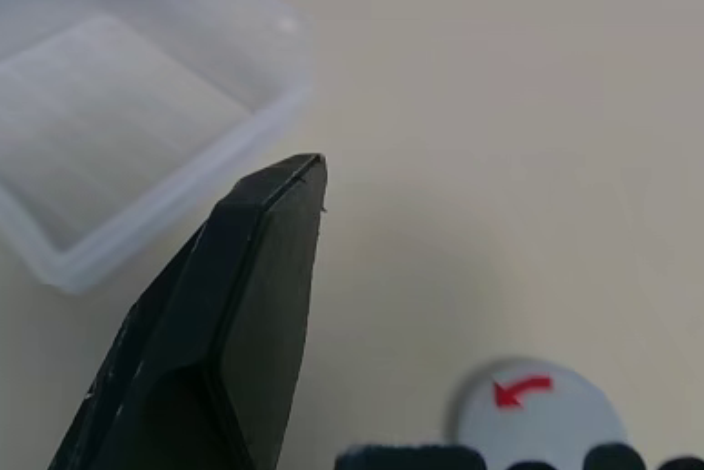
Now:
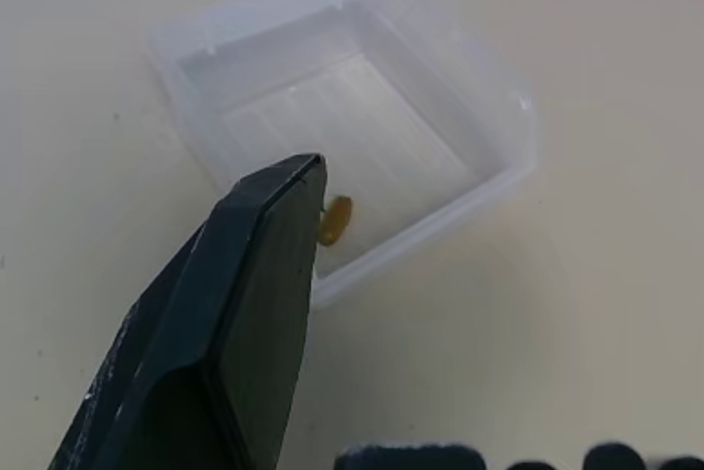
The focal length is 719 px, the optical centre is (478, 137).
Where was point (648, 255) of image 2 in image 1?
[444, 153]
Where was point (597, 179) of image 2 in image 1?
[380, 87]
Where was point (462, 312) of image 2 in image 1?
hidden
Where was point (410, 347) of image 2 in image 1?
hidden
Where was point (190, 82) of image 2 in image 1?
out of view
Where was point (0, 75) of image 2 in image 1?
out of view
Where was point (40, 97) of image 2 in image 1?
out of view
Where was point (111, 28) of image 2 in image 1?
out of view
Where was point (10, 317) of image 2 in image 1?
out of view
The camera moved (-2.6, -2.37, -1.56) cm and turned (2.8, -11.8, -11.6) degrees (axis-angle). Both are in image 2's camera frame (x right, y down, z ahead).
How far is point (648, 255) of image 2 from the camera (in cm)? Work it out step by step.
In image 1: (444, 153)
Lens distortion: small
Without the rotation = (444, 153) rotated by (-2.8, 11.8, 11.6) degrees = (586, 196)
Shift in x = 586 - 648 = -62 px
Pixels from centre = 586 - 478 = 108 px
Depth = (focal length * move right - pixels from centre * move ahead) / shift = (719 * (-2.6) - 108 * (-1.56)) / (-62) = (-1869.4 - (-168.48)) / (-62) = -1700.92 / (-62) = 27.4 cm
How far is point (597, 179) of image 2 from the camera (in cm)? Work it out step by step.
In image 1: (380, 87)
Lens distortion: small
Without the rotation = (380, 87) rotated by (-2.8, 11.8, 11.6) degrees = (536, 119)
Shift in x = 536 - 597 = -61 px
Pixels from centre = 536 - 478 = 58 px
Depth = (focal length * move right - pixels from centre * move ahead) / shift = (719 * (-2.6) - 58 * (-1.56)) / (-61) = (-1869.4 - (-90.48)) / (-61) = -1778.92 / (-61) = 29.2 cm
